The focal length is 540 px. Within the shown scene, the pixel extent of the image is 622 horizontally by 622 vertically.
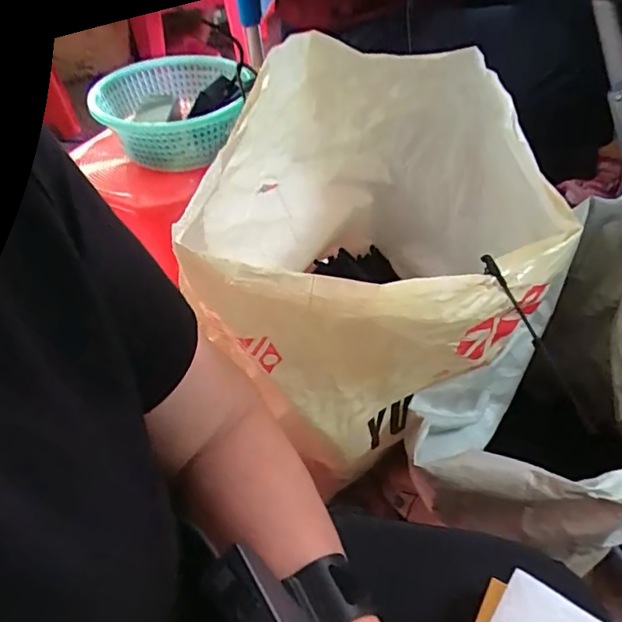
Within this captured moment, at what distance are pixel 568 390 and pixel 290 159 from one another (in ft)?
1.718

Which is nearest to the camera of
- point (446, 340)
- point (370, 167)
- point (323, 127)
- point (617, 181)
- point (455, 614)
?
point (455, 614)

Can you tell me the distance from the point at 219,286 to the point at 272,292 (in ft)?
0.119

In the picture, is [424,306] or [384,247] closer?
[424,306]

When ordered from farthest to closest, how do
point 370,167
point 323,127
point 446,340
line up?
point 370,167 → point 323,127 → point 446,340

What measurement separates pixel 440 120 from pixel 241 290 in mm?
386

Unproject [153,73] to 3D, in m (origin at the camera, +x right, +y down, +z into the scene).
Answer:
(-0.272, -0.411, 0.927)

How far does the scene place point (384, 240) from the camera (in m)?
0.807

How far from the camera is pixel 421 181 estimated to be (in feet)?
2.264

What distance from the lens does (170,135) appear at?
2.486 ft

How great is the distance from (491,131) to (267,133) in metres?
0.241

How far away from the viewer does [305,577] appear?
0.294 meters

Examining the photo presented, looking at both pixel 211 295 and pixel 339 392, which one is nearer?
pixel 211 295

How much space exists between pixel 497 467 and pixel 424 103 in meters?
0.406

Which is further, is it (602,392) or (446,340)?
(602,392)

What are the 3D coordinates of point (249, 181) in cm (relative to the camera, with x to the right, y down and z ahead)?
(-6.7, -14.3, 59.2)

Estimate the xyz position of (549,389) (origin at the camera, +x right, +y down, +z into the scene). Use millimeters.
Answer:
(360, 119, 810)

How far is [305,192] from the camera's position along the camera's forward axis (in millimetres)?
673

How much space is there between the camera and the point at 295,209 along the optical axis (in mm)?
663

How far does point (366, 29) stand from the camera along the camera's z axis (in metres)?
0.847

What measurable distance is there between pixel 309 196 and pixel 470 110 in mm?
214

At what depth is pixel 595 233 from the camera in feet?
2.208

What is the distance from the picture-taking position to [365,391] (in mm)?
518
